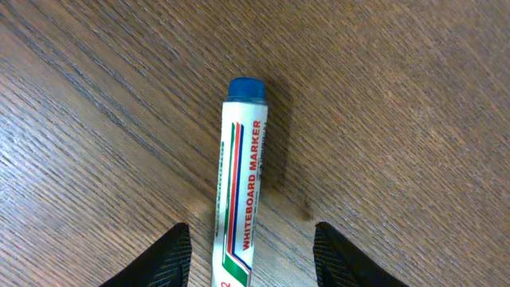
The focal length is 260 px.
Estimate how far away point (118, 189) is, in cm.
9.9
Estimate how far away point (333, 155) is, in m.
0.107
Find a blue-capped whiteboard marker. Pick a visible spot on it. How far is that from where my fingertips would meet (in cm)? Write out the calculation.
Where the fingertips would meet: at (253, 235), depth ≈ 9.5 cm
Blue-capped whiteboard marker: at (242, 175), depth ≈ 8.7 cm
Forward = object depth - fingertip depth = 8.7 - 9.5 = -0.8 cm
Right of the fingertips ≈ -0.3 cm
Down from the fingertips ≈ -2.3 cm
Straight-line distance = √(forward² + right² + down²) = √((-0.8)² + (-0.3)² + (-2.3)²) = 2.5 cm
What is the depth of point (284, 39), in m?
0.102
